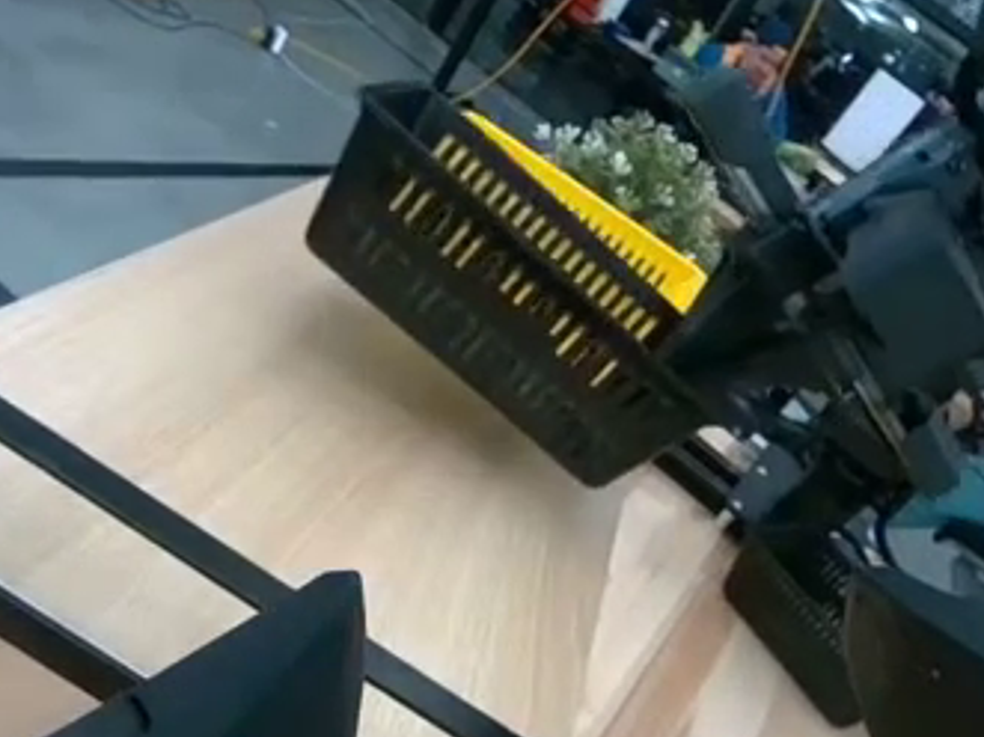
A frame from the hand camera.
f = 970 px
[request] how far away is the black basket @ (509, 304) from the camera in this shot
(Unit: centimeters) Roughly is fine. Format: JSON
[reply] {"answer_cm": 33}
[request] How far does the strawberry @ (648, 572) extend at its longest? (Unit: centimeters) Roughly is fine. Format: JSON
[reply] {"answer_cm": null}
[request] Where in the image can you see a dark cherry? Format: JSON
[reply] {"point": null}
